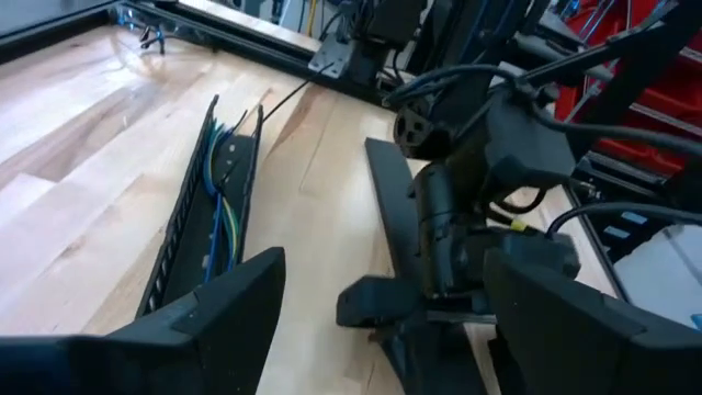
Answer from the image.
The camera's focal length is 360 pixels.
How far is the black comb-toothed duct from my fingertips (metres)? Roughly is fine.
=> 0.24 m in a straight line.
